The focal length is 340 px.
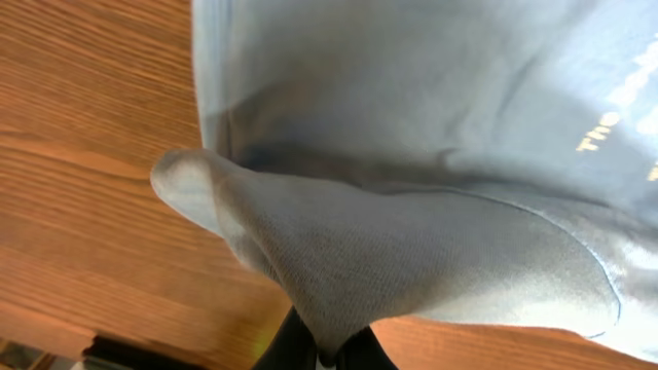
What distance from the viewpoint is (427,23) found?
154 millimetres

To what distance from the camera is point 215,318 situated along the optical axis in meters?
0.277

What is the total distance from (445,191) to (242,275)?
15.7 cm

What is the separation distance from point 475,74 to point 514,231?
92mm

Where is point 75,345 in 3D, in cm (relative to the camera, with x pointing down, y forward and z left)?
(16.0, 33.0, 25.4)

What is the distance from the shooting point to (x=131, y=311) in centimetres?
29.0

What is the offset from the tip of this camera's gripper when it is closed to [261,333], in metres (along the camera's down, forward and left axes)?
(0.089, 0.183, 0.056)

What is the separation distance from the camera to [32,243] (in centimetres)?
26.7

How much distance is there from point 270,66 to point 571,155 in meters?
0.165

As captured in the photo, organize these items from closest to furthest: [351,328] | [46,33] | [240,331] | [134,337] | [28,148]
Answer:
1. [351,328]
2. [46,33]
3. [28,148]
4. [240,331]
5. [134,337]

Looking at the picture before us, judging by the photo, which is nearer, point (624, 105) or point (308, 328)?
point (308, 328)

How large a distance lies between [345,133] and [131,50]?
0.126 metres

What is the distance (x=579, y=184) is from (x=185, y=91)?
0.225m

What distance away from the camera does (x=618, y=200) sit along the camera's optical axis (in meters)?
0.184

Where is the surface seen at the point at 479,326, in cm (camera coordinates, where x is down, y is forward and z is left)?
(10.0, 23.8, -10.7)

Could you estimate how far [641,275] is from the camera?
0.192 meters

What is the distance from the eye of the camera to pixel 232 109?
18.7cm

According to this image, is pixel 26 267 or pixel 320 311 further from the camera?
pixel 26 267

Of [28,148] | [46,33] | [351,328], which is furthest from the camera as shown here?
[28,148]

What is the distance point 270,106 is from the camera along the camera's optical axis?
0.184 m

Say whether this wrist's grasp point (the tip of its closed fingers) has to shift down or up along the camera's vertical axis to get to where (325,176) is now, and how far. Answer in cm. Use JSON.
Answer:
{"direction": "up", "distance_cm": 3.9}

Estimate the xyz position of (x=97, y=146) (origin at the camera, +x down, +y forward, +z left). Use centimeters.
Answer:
(-2.6, 21.3, 15.0)

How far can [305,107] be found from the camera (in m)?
0.181

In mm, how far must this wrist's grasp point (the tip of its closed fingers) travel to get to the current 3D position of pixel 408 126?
115

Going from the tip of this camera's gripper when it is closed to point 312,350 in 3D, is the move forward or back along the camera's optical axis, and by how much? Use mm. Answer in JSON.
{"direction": "back", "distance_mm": 30}

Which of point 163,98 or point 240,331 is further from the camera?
point 240,331

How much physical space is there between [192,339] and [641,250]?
0.334 meters
